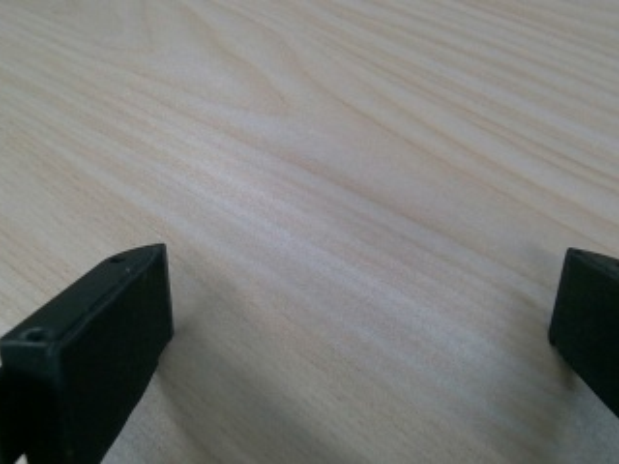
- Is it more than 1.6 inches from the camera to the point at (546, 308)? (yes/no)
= yes
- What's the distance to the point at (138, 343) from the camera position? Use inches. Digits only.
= 2.8
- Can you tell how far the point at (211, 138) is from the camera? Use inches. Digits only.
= 5.0
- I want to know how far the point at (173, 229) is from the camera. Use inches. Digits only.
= 4.4
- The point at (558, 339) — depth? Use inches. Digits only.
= 3.7
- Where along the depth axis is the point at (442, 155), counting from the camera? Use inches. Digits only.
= 4.8
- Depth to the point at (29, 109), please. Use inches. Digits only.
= 5.3
